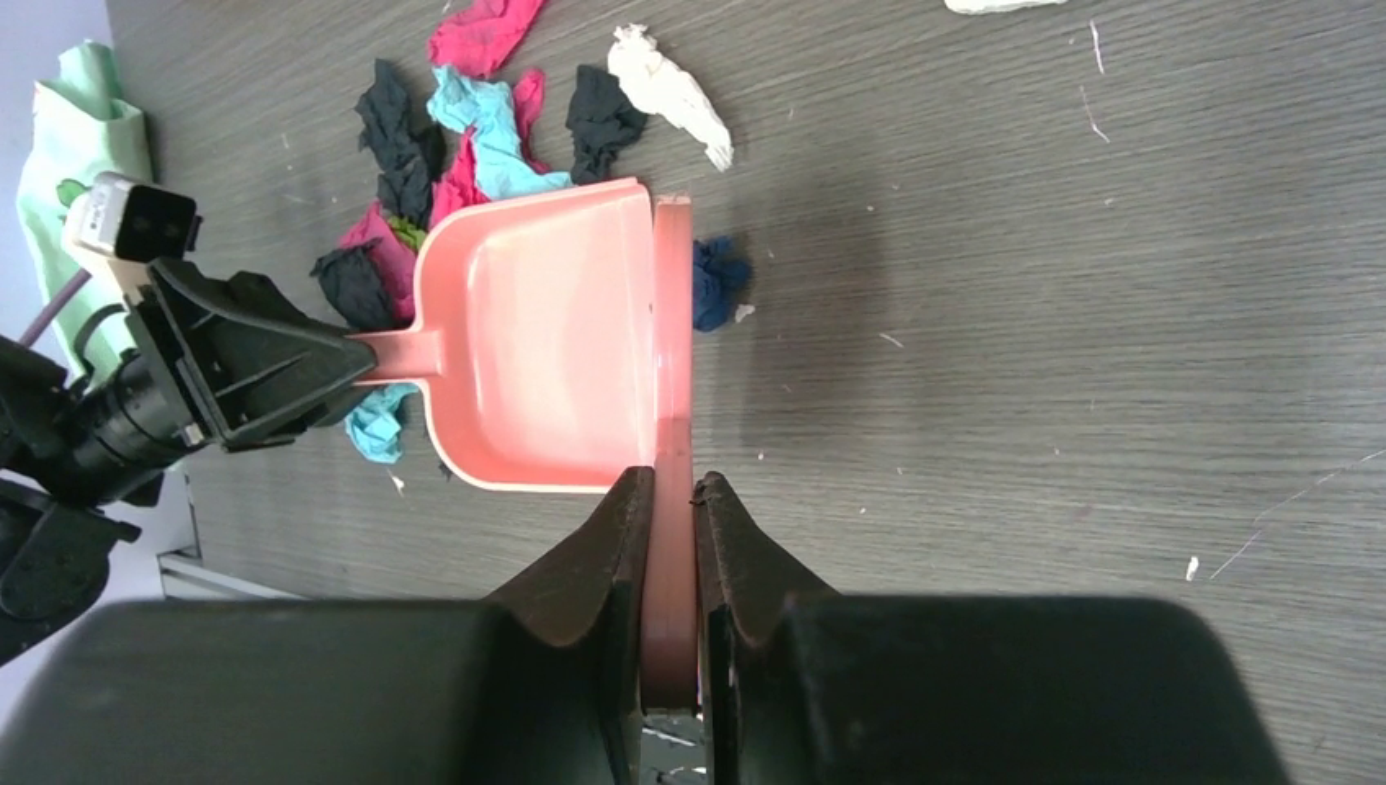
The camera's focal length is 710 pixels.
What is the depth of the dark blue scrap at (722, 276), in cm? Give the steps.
True size ≈ 3.7 cm
Edge pixels: (722, 236), (722, 322)
Size in pixels = 322 - 236 = 86 px
Depth = focal length × true size / size in pixels = 710 × 3.7 / 86 = 30.5 cm
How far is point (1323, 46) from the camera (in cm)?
19.4
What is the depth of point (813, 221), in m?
0.281
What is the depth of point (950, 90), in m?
0.247
